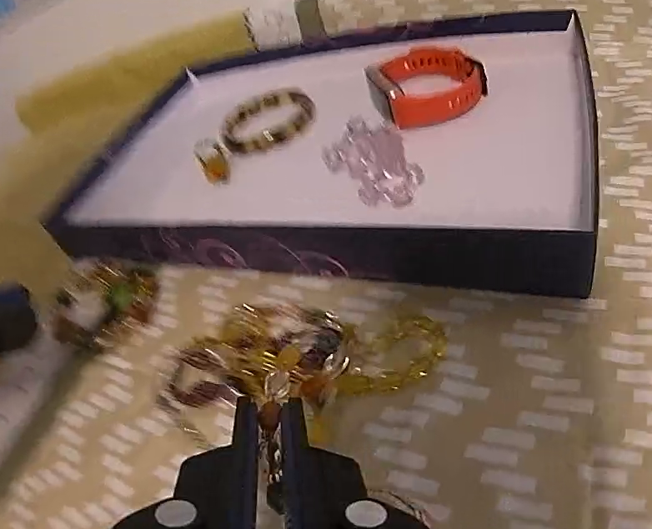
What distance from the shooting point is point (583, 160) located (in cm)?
20.7

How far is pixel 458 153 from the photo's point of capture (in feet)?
0.79

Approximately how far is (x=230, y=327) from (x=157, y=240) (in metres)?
0.07

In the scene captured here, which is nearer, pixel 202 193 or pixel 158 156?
pixel 202 193

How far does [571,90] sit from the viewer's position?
0.812 feet

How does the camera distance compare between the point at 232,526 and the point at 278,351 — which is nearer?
the point at 232,526

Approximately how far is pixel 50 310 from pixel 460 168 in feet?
0.79

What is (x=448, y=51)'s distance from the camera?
282 millimetres

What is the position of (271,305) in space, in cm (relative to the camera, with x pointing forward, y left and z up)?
(21.8, 2.3, -1.7)

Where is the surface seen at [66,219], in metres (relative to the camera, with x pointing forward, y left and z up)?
(0.299, 0.166, 0.030)

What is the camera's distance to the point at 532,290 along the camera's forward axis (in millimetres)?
173

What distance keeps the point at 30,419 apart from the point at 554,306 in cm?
23.9

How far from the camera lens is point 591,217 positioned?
0.521ft

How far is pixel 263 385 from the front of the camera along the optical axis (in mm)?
184

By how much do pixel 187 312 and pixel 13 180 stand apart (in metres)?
0.38

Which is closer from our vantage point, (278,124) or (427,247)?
(427,247)

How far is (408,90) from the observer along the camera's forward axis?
296 mm

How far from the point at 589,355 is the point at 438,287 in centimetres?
6.5

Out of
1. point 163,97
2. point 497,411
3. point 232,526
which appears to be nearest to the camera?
point 232,526

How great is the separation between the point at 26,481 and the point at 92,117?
45.2cm

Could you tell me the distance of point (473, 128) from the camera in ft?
0.83

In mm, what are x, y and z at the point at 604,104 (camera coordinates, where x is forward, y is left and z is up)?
(239, -152, 86)

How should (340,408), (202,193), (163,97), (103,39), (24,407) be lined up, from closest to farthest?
(340,408), (24,407), (202,193), (163,97), (103,39)
